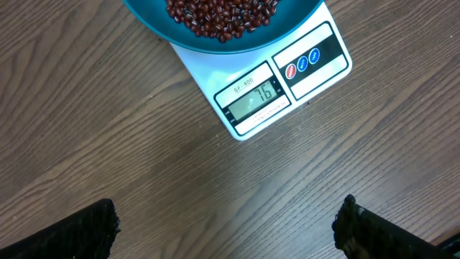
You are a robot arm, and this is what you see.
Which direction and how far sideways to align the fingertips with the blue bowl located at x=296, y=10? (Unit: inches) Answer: right: 2.1 inches
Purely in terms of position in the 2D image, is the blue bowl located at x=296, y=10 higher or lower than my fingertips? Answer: higher
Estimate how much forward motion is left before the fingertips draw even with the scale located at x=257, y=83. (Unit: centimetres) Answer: 17.5 centimetres
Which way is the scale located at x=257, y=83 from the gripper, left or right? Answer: right
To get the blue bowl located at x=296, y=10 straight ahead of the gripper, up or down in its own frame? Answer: up
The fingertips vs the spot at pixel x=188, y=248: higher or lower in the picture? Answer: higher
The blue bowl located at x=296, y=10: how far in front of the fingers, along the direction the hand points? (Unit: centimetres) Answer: 14.2 centimetres
